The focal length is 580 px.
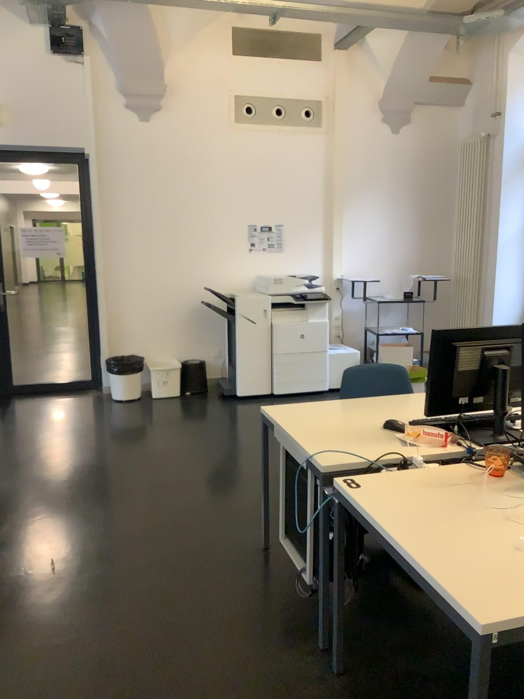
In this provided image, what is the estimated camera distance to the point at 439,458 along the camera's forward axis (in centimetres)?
211

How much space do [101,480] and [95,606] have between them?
1.34 metres

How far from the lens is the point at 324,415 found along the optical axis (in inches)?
105

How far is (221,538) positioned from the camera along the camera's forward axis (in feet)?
9.90

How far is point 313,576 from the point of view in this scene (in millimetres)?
2326

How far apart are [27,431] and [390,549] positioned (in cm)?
382

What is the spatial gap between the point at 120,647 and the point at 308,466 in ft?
3.25

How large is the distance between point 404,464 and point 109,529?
1.76 metres

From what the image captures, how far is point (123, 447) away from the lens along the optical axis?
170 inches

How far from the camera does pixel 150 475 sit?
12.6ft

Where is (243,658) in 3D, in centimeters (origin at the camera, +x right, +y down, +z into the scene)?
(-7, 117, 216)

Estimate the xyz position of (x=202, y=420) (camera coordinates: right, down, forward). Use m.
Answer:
(-0.50, 0.67, 4.97)

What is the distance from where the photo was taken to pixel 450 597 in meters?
1.31

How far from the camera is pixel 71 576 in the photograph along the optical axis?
2.68m

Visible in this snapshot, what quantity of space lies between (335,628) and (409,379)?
1.53m

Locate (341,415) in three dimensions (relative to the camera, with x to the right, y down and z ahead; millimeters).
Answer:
(367, 335, 2674)

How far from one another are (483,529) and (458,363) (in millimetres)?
854

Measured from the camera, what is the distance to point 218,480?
3.75 metres
